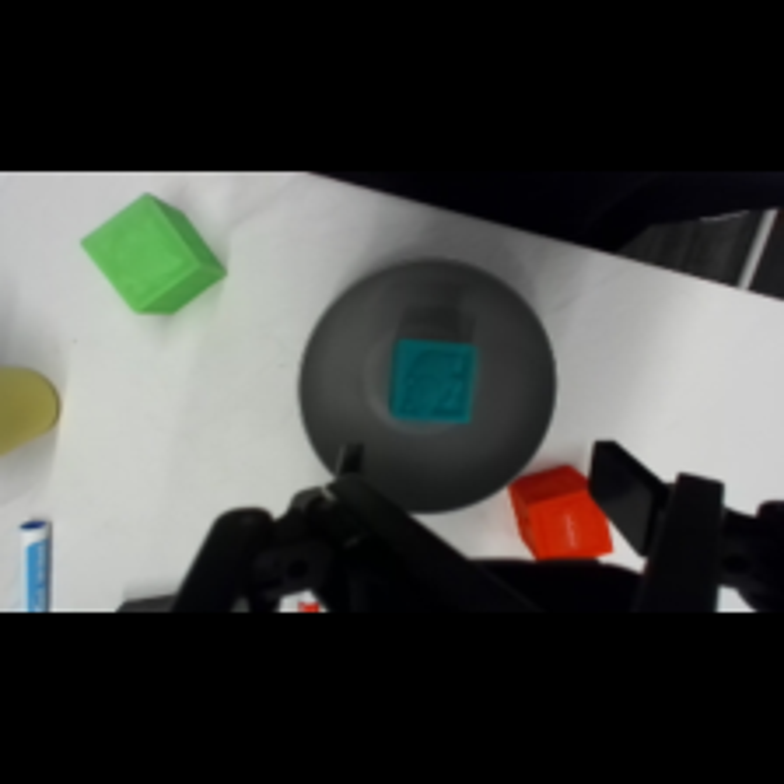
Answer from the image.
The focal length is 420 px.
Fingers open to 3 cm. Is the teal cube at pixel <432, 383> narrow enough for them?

no

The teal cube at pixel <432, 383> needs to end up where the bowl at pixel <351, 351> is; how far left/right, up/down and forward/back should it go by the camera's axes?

left: 5.9 cm, then up: 2.6 cm, then forward: 4.3 cm

